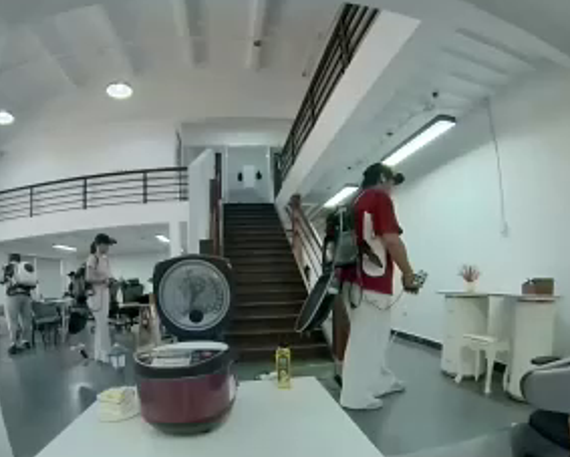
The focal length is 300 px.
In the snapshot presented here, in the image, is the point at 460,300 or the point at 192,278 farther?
the point at 460,300

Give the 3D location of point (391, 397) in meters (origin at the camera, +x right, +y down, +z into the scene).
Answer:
(0.815, 1.202, 1.938)

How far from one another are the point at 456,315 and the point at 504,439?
1.26m

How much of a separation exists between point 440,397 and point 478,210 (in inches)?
75.87

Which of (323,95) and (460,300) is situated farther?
(323,95)

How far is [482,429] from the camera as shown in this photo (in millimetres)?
1324

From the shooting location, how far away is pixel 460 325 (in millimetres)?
2362

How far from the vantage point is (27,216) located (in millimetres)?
5786

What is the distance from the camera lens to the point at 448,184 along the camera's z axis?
11.113 feet

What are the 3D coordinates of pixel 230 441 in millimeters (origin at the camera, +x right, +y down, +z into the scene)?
(-125, 478, 568)

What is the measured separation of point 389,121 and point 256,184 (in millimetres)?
4528

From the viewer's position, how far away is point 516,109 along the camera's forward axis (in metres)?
2.44

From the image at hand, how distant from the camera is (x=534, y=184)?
88.70 inches

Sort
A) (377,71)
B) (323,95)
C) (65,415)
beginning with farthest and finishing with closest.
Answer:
(323,95), (377,71), (65,415)

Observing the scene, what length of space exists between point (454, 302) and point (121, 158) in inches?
269.27

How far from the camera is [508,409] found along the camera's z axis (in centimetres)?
152.7

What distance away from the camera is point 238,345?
309.3 centimetres

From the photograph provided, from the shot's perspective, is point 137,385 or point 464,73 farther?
point 464,73

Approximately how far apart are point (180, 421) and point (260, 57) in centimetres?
757.0

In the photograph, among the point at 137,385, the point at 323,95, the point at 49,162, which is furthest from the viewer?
the point at 49,162

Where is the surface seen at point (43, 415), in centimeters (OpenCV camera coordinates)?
(-189.5, 130.6, 163.8)

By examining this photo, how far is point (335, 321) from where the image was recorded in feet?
10.19

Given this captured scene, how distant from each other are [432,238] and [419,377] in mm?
1831
